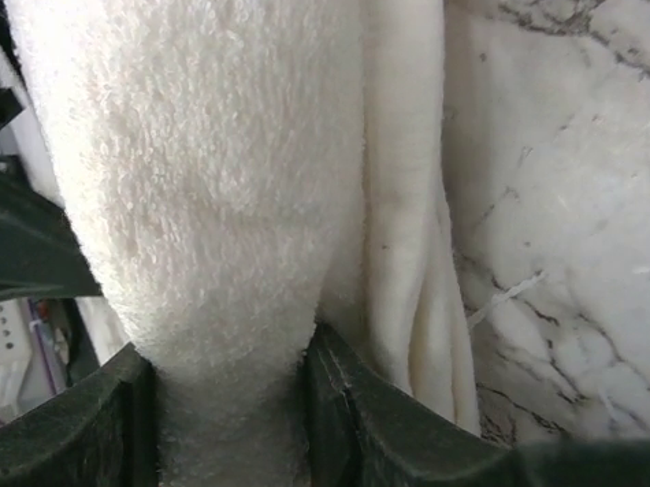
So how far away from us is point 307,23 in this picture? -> 9.9 cm
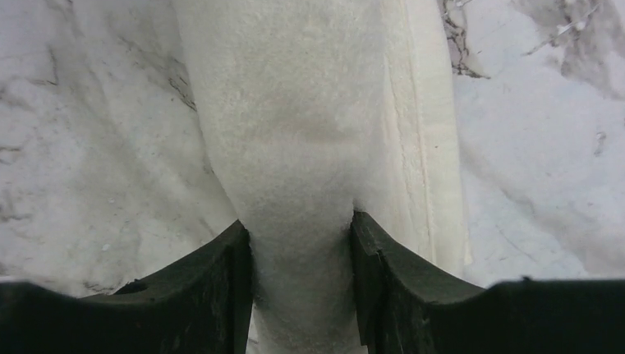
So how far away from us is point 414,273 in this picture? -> 8.2 cm
